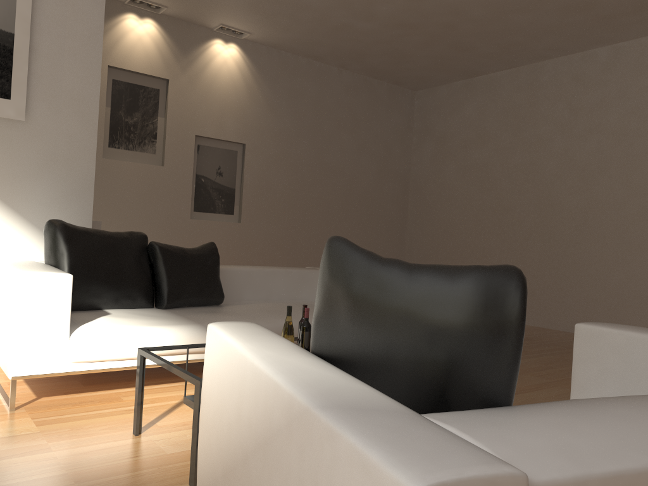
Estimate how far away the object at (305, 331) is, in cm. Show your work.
Endpoints: (307, 307), (304, 349)
Real size ≈ 21.1 cm
Size in pixels = √((307 − 304)² + (349 − 307)²) = 42 px
Focal length ≈ 560 px
Distance = focal length × real size ÷ size in pixels = 560 × 21.1 ÷ 42 = 281.3 cm
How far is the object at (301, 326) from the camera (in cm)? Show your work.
Endpoints: (305, 304), (296, 343)
Real size ≈ 21.1 cm
Size in pixels = √((305 − 296)² + (343 − 304)²) = 40 px
Distance = focal length × real size ÷ size in pixels = 560 × 21.1 ÷ 40 = 295.4 cm
